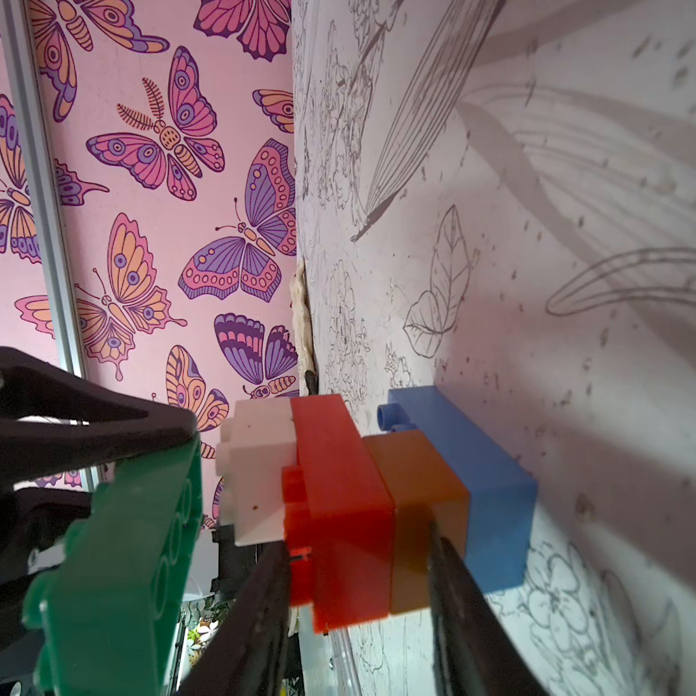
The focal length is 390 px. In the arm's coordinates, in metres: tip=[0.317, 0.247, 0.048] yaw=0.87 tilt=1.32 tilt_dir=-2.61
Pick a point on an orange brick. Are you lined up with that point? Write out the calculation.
Orange brick: pixel (428, 491)
Going straight down, the gripper lands at: (361, 563)
Offset right in the image ≈ 0.000 m
Offset up in the image ≈ 0.016 m
Image right, in the arm's axes = (cos(yaw), sin(yaw)) = (cos(0.87), sin(0.87)) = (0.645, 0.764)
Image up, in the arm's axes = (-sin(yaw), cos(yaw)) = (-0.764, 0.645)
Move = offset right × image right + offset up × image up = 0.000 × (0.645, 0.764) + 0.016 × (-0.764, 0.645) = (-0.012, 0.010) m
New position = tip + move = (0.317, 0.247) + (-0.012, 0.010) = (0.305, 0.257) m
Length of the move = √((-0.012)² + 0.010²) = 0.016 m
Lined up (within 0.02 m)? 0.016 < 0.02, so yes
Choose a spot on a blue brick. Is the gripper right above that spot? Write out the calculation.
Blue brick: pixel (501, 486)
Going straight down, the gripper lands at: (361, 563)
Offset right in the image ≈ 0.003 m
Offset up in the image ≈ 0.016 m
Image right, in the arm's axes = (cos(yaw), sin(yaw)) = (cos(0.87), sin(0.87)) = (0.645, 0.764)
Image up, in the arm's axes = (-sin(yaw), cos(yaw)) = (-0.764, 0.645)
Move = offset right × image right + offset up × image up = 0.003 × (0.645, 0.764) + 0.016 × (-0.764, 0.645) = (-0.010, 0.013) m
New position = tip + move = (0.317, 0.247) + (-0.010, 0.013) = (0.307, 0.260) m
Length of the move = √((-0.010)² + 0.013²) = 0.016 m
Lined up (within 0.02 m)? 0.016 < 0.02, so yes
